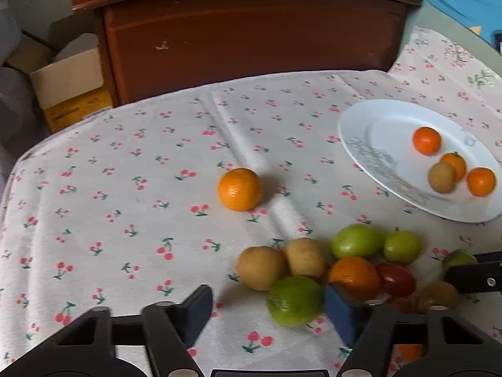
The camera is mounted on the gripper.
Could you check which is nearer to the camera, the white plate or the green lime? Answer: the green lime
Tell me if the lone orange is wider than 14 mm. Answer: yes
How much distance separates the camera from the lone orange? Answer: roughly 208 mm
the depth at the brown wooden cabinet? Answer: roughly 312 mm
